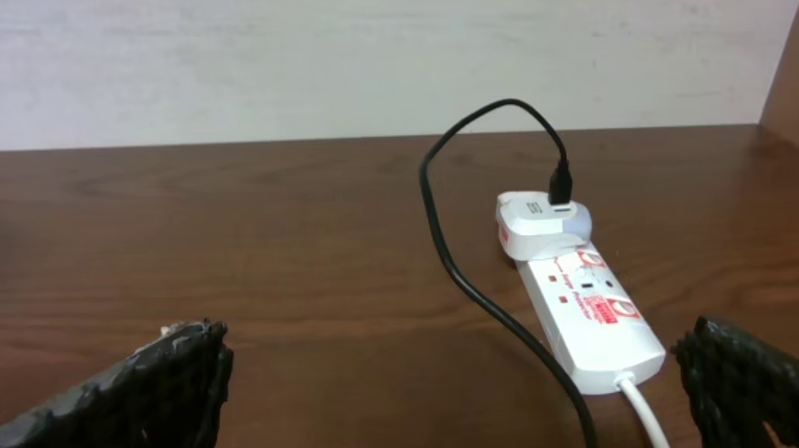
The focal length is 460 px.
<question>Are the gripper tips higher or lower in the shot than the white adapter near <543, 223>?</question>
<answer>Lower.</answer>
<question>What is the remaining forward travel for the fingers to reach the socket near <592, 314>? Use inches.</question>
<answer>Approximately 6.6 inches.</answer>
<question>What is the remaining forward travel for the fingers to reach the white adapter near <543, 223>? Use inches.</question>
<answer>Approximately 9.2 inches.</answer>
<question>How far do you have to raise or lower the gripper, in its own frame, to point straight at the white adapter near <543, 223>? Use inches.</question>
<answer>3.5 inches down.</answer>
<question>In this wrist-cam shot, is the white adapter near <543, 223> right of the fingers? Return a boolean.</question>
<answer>True</answer>
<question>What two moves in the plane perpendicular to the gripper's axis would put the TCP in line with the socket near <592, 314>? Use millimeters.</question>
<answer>94 millimeters right and 121 millimeters down.</answer>
